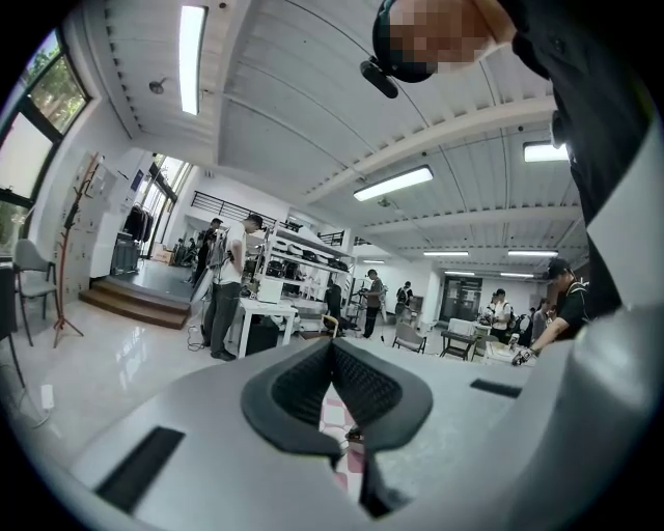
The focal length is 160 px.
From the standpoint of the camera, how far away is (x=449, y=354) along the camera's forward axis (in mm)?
2468

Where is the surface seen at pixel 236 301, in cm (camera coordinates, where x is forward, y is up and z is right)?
(154.8, -40.5, -104.3)

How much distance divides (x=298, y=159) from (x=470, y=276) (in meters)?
6.154

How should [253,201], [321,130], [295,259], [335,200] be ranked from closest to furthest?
1. [321,130]
2. [295,259]
3. [335,200]
4. [253,201]

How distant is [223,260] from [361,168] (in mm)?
2089

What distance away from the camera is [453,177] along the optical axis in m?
1.732

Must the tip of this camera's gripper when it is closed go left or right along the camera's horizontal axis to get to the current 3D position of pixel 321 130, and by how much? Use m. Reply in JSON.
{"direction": "left", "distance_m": 0.128}

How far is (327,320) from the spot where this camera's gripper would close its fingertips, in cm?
282.2

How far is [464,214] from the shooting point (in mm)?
2402

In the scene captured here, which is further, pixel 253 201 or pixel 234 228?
pixel 253 201

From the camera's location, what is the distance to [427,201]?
8.188ft

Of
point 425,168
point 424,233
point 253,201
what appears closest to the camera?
point 425,168

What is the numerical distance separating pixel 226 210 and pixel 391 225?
233.79 inches

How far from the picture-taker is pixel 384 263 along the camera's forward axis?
17.239 ft

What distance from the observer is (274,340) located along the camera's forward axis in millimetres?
1722

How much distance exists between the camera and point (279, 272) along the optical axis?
8.621 ft

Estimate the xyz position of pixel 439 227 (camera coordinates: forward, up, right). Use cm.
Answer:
(325.2, 88.4, 258.9)

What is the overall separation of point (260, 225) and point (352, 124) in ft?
5.323

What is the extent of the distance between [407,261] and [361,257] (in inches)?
60.71

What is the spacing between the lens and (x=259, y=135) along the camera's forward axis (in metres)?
1.723

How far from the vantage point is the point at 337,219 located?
12.997 ft

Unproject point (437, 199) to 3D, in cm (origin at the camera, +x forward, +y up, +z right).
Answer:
(235.2, 115.7, 189.0)

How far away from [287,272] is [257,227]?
2276 millimetres

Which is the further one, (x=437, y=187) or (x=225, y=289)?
(x=437, y=187)

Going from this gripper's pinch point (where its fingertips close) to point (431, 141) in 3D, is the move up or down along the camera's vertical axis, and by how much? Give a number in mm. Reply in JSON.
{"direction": "up", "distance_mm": 1336}

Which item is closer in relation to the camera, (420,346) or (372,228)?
(420,346)

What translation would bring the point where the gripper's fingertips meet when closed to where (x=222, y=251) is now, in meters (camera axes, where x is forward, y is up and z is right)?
(1.330, 0.190, -1.136)
